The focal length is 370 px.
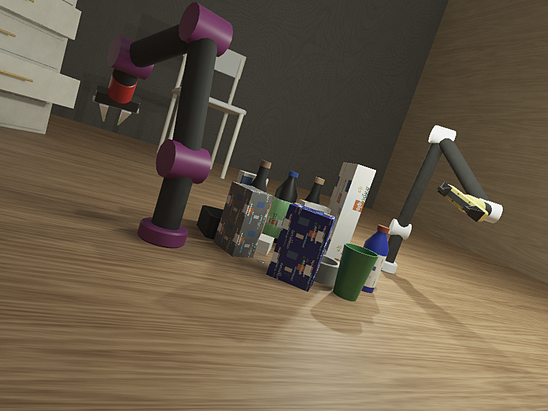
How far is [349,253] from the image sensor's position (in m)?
0.825

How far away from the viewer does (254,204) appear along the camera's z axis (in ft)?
2.857

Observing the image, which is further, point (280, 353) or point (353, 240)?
point (353, 240)

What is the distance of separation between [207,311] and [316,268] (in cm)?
30.0

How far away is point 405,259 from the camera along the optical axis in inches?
64.77

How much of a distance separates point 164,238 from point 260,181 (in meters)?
0.370

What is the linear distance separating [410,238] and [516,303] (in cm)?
115.4

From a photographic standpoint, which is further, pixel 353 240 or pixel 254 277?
pixel 353 240

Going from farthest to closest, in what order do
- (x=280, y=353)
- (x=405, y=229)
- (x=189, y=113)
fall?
(x=405, y=229), (x=189, y=113), (x=280, y=353)

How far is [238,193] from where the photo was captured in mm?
896

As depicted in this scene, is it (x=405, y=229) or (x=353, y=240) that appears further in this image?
(x=353, y=240)

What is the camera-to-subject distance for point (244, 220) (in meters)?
0.867

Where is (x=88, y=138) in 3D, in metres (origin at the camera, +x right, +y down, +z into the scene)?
(-1.108, -0.403, 2.226)

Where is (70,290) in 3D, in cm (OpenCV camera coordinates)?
(-27.4, 11.5, 50.2)

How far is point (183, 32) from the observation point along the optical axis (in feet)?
2.608

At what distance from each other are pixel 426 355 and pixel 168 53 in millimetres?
832

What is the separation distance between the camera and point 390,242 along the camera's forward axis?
4.118 ft

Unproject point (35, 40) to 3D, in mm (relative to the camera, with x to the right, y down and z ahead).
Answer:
(-1032, -714, 1614)

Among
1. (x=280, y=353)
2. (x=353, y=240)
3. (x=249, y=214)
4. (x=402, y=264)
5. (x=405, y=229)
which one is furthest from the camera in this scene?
(x=353, y=240)

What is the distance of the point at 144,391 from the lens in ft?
1.199

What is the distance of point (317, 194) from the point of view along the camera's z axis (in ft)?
3.824

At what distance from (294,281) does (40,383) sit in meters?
0.542

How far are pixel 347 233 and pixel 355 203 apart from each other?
0.087m
